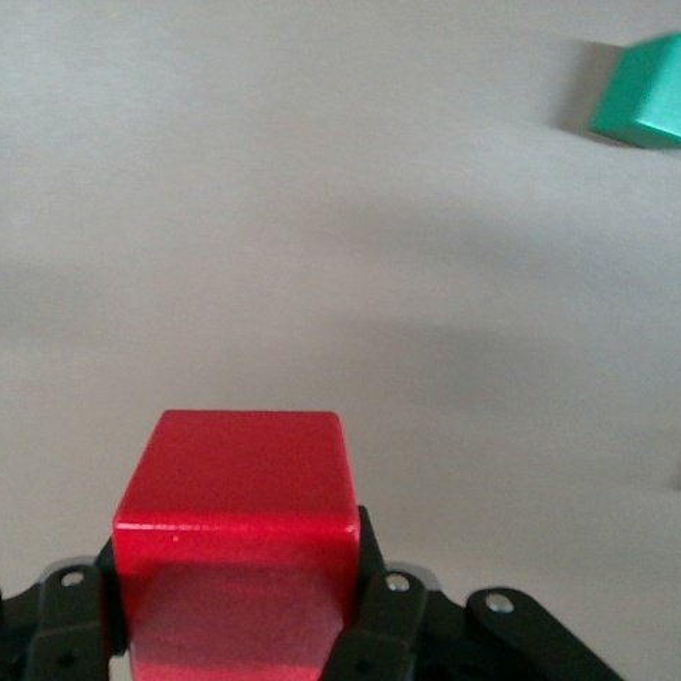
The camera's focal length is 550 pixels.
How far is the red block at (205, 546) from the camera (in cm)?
11.3
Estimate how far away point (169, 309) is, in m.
0.39
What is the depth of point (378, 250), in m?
0.38
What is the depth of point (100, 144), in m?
0.35
